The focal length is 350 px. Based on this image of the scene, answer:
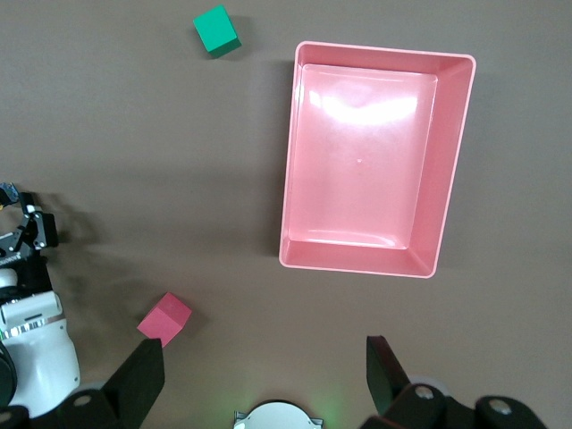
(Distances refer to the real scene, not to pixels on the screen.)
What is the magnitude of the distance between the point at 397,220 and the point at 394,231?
22mm

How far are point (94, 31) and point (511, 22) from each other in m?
0.653

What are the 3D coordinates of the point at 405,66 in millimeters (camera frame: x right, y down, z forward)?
(179, -228, 524)

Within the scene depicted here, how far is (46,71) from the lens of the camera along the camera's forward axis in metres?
0.563

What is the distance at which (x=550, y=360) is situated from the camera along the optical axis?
0.673 meters

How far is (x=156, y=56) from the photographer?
0.554 meters

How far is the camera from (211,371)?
701 millimetres

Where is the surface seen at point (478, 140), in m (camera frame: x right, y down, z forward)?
(0.318, -0.125, 0.572)

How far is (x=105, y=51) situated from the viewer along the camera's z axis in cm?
55.3

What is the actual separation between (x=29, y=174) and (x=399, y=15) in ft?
2.228

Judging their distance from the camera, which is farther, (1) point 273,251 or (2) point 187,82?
(1) point 273,251

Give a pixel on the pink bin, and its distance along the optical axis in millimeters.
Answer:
(291, 161), 526 millimeters

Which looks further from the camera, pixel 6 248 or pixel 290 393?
pixel 290 393

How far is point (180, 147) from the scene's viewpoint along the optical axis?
1.932ft

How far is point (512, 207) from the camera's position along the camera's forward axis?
59.9cm

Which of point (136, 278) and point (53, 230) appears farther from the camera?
point (136, 278)

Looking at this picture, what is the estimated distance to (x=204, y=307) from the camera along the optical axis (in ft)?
2.177

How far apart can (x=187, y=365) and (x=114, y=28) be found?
62.7cm
